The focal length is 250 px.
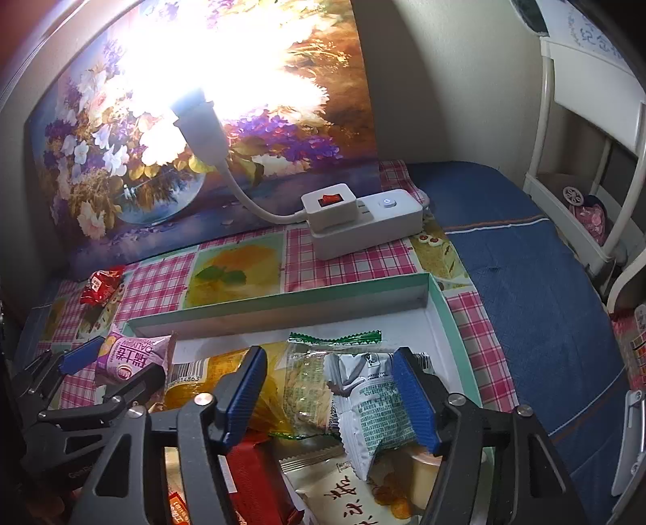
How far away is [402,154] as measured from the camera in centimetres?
34.6

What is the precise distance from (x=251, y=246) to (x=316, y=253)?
0.280ft

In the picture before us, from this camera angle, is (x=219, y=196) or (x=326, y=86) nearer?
(x=326, y=86)

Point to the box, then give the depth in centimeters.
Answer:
[283, 299], 18.6 centimeters

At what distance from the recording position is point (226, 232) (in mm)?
291

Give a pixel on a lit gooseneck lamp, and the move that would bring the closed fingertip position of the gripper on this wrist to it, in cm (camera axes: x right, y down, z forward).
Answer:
(363, 222), offset (3.3, -9.4, 9.5)

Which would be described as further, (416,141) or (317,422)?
(416,141)

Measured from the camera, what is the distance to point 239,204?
0.270 metres

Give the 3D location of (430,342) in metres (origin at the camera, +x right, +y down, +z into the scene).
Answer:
(0.077, 0.044, 0.171)

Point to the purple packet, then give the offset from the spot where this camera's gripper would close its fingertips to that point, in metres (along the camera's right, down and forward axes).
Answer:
(129,358), offset (-0.148, 0.018, 0.006)

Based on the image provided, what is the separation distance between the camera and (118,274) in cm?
26.6

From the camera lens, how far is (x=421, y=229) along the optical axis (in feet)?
0.799

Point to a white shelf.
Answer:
(567, 225)

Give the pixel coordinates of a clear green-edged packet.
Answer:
[311,388]

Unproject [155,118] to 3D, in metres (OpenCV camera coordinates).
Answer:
(-0.206, -0.198, 0.193)

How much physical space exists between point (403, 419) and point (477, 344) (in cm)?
9.9

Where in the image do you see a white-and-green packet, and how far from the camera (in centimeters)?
[376, 408], 11.0 centimeters

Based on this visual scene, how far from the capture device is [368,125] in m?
0.222

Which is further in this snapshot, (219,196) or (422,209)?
(219,196)

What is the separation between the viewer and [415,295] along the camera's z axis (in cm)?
18.7

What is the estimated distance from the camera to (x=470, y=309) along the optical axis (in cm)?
18.3

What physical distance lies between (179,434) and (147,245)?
342mm

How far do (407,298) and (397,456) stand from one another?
118 mm
